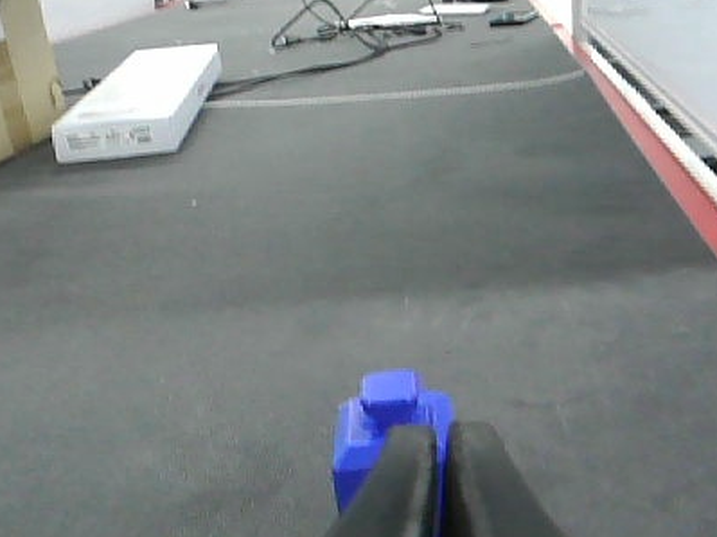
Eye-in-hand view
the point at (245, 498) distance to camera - 0.434 metres.
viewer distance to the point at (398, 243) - 0.740 metres.
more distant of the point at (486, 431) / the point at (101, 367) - The point at (101, 367).
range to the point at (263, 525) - 0.413 metres.
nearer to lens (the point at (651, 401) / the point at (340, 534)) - The point at (340, 534).
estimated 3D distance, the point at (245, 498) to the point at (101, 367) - 0.195 metres.
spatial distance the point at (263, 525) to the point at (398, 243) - 0.362 metres.
